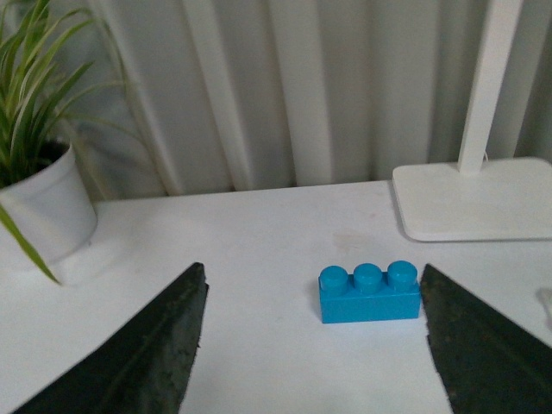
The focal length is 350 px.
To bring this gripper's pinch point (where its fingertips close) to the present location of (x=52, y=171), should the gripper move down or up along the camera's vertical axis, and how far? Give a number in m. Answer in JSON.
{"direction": "up", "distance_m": 0.073}

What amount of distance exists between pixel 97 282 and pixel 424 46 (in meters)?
0.568

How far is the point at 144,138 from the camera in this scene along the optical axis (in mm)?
655

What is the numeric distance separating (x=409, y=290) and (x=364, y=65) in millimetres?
370

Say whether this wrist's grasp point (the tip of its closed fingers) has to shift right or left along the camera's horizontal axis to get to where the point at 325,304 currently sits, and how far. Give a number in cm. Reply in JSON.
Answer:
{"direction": "right", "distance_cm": 3.9}

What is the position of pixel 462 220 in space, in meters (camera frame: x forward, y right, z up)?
(0.436, 0.238, -0.011)

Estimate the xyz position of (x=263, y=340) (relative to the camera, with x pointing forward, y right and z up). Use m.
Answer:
(0.358, -0.013, -0.134)

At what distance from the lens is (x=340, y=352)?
0.333m

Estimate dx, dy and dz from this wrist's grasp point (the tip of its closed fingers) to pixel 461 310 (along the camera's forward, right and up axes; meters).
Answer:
(-0.024, 0.032, -0.004)

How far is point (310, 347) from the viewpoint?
343 mm

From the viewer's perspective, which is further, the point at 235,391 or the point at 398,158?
the point at 398,158

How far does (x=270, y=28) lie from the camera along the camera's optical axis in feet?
1.733

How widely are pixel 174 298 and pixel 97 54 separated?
60.3 centimetres

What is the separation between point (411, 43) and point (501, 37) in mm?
119

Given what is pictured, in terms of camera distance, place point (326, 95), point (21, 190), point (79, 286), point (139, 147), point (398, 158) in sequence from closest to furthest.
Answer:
point (21, 190)
point (79, 286)
point (326, 95)
point (398, 158)
point (139, 147)

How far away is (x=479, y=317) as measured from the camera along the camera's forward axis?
75 mm

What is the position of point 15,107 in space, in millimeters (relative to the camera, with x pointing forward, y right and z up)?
(449, -343, 138)

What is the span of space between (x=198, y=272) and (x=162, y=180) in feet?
2.136

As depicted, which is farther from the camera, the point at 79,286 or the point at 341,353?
the point at 79,286

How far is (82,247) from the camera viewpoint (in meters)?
0.544

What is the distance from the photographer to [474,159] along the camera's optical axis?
501mm

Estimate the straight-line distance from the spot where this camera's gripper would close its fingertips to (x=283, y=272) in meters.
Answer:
0.339

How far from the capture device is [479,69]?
43.0cm

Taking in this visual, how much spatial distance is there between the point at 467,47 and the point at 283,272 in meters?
0.428

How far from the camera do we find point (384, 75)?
535 mm

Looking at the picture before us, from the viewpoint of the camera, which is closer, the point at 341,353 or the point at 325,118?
the point at 341,353

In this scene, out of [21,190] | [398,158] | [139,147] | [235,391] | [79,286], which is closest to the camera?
[235,391]
